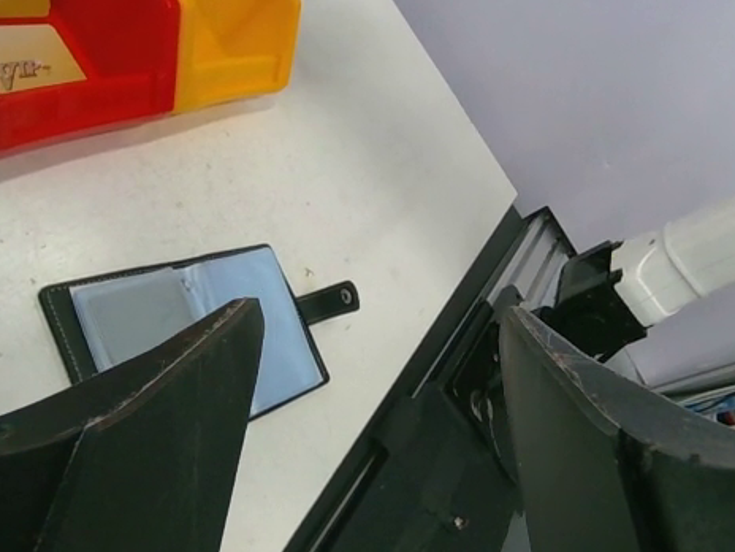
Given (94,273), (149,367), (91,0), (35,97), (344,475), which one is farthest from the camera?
(344,475)

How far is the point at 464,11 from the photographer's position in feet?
2.50

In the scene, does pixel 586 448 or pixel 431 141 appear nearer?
pixel 586 448

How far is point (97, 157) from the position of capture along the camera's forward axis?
0.36 metres

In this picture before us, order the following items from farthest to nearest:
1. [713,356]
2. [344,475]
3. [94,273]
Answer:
1. [713,356]
2. [344,475]
3. [94,273]

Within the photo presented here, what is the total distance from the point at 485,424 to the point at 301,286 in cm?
20.3

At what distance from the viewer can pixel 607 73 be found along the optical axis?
0.72 metres

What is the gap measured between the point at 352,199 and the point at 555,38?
38.2 centimetres

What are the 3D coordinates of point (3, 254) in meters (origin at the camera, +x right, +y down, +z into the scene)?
(-0.174, -0.011, 0.305)

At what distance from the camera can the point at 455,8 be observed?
764mm

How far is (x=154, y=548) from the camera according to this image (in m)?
0.09

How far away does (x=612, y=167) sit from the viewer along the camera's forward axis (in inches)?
30.14

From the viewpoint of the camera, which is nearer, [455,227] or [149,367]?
[149,367]

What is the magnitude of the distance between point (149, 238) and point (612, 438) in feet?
1.10

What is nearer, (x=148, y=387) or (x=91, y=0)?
(x=148, y=387)

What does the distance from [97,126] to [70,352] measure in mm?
120

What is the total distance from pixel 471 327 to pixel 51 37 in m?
0.41

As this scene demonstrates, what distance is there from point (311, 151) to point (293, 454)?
0.807 feet

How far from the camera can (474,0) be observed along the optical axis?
749 millimetres

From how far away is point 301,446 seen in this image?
15.41 inches

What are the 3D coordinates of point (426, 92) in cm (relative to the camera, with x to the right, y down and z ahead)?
(7.0, -21.4, 71.8)

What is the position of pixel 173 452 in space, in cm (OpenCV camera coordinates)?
(-3.0, 2.7, 10.0)

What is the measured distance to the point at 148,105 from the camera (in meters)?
0.36
